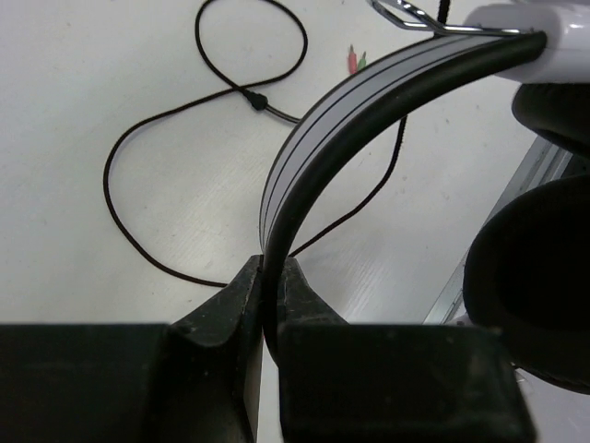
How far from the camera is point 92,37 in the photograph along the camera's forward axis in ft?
1.237

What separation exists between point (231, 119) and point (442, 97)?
0.264 m

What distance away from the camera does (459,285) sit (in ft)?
1.309

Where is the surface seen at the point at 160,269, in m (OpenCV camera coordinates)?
(-0.120, 0.042, 0.341)

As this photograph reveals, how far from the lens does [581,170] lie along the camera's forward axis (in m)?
0.456

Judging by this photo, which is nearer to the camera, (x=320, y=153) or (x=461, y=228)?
(x=320, y=153)

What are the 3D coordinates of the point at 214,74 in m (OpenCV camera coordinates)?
(-0.081, -0.165, 0.396)

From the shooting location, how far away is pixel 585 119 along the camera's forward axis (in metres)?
0.113

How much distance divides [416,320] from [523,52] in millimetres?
334

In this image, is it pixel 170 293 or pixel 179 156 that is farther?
pixel 179 156

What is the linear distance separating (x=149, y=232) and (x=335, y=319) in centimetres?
30.1

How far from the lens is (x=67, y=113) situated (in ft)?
1.167

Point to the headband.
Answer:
(369, 101)

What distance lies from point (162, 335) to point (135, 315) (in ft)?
1.069

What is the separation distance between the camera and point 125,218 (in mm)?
346

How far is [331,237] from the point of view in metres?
0.382

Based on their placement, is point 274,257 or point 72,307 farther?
point 72,307

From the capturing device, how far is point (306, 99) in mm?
411
